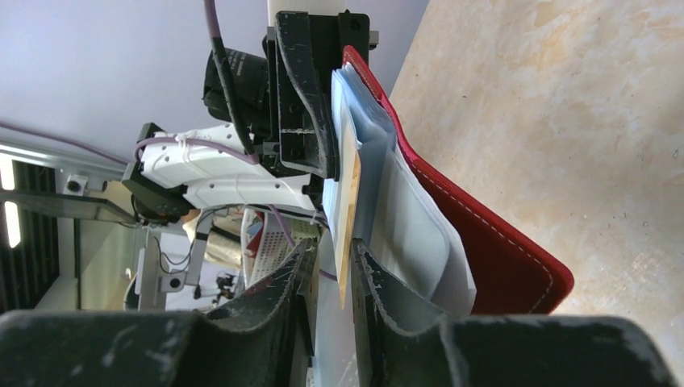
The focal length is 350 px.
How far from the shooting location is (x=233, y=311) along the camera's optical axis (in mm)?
74

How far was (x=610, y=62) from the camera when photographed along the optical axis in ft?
0.89

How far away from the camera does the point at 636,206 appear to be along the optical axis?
9.08 inches

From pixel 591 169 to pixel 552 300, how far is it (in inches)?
7.70

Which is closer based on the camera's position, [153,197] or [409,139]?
[153,197]

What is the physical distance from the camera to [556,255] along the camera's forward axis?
0.916ft

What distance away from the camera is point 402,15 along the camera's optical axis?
2.217 feet

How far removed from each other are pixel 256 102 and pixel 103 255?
4.71 meters

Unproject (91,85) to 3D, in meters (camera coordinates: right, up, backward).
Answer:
(-0.487, 0.216, -0.670)

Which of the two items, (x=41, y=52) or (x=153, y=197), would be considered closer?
(x=153, y=197)

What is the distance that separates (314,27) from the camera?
23.4 centimetres

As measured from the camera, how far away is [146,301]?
0.64 meters

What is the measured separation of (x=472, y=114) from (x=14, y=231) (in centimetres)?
427.7

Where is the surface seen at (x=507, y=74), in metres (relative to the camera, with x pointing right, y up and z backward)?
(0.183, 0.134, -0.382)

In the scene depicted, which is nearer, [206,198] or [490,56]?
[490,56]

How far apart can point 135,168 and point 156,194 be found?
0.04 metres

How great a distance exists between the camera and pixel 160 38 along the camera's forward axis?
2.108 ft

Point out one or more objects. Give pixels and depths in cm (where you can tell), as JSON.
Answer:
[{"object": "credit cards", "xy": [349, 193]}, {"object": "dark red card holder", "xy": [484, 242], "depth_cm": 13.1}]
